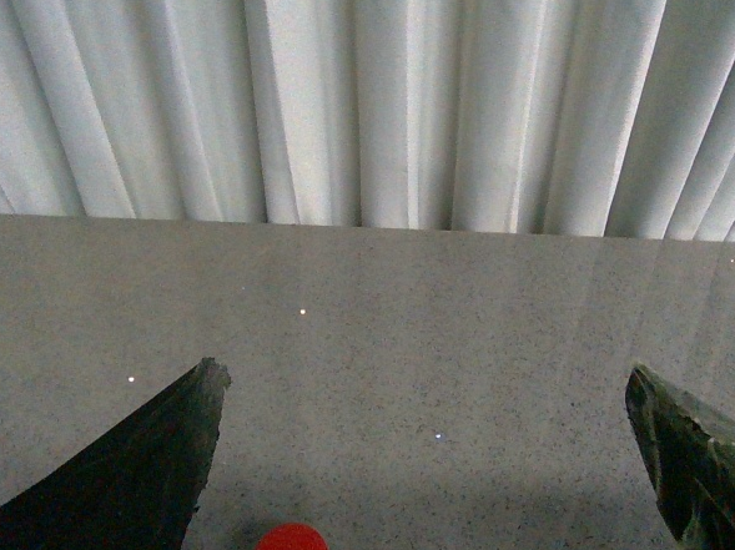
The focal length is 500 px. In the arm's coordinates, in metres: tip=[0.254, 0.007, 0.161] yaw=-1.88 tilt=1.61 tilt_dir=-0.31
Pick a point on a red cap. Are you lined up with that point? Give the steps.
Red cap: at (291, 548)
Spot straight below the gripper: below the picture
Gap right in the picture: about -0.047 m
Gap up in the picture: about 0.070 m
Picture right, in the arm's axes = (cos(yaw), sin(yaw)) = (cos(-1.88), sin(-1.88)) = (-0.304, -0.953)
Picture up, in the arm's axes = (-sin(yaw), cos(yaw)) = (0.953, -0.304)
Move = gap right * picture right + gap up * picture up = -0.047 * (-0.304, -0.953) + 0.070 * (0.953, -0.304) = (0.081, 0.024) m
Goal = tip + move = (0.254, 0.007) + (0.081, 0.024) = (0.335, 0.031) m
Distance to move = sqrt(0.081^2 + 0.024^2) = 0.084 m
Lined up (within 0.02 m)? 0.084 >= 0.02, so no
